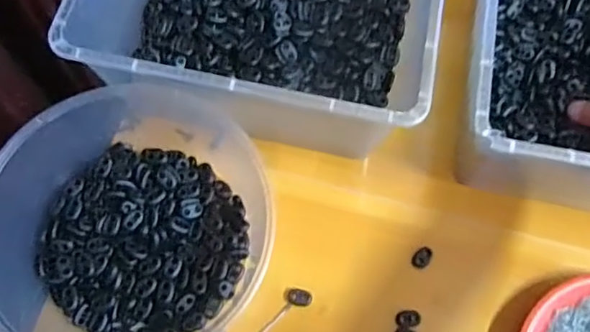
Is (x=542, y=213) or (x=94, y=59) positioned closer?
(x=94, y=59)

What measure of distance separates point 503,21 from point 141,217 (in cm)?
39.9

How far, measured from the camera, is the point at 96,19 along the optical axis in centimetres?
47.8

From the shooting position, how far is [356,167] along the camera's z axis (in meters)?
0.567

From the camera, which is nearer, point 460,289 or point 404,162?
point 460,289

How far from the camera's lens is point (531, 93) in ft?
1.763

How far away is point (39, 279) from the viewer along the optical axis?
19.23 inches

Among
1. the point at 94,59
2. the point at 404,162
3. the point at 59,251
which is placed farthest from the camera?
the point at 404,162

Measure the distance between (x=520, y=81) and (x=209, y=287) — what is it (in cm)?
35.6

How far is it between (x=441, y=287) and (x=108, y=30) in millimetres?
383

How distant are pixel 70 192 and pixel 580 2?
529mm

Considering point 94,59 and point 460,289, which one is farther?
point 460,289

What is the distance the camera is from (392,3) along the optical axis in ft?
1.804

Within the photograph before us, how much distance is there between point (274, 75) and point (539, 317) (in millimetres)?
320

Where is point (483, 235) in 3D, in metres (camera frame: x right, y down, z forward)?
(0.179, 0.066, 0.529)

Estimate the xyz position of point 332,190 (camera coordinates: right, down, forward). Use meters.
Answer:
(0.037, 0.024, 0.551)

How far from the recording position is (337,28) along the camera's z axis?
1.779 ft

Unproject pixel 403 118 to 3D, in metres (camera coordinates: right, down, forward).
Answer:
(0.082, -0.036, 0.420)

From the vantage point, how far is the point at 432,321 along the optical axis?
0.501 meters

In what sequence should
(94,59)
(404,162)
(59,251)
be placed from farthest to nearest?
(404,162) > (59,251) > (94,59)

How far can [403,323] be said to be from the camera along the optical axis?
502 mm

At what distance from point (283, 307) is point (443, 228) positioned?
17.0 centimetres

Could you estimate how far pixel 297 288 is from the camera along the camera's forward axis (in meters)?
0.507
